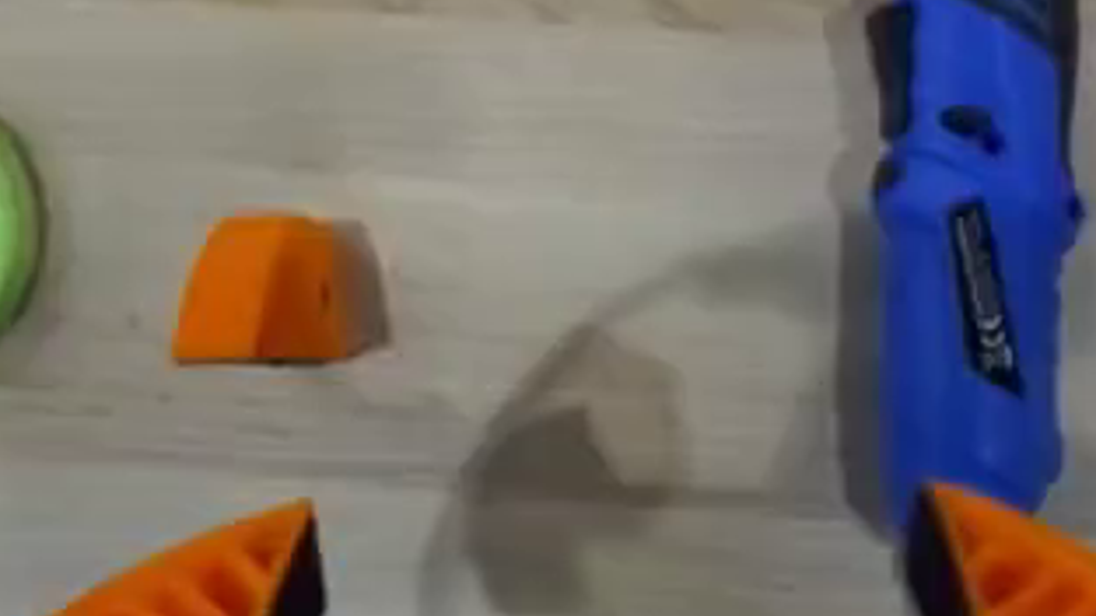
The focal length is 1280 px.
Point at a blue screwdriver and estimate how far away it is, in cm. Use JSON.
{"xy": [971, 40], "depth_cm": 33.1}
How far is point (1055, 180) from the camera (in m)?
0.334
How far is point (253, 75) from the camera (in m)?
0.377
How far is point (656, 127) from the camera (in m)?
0.373
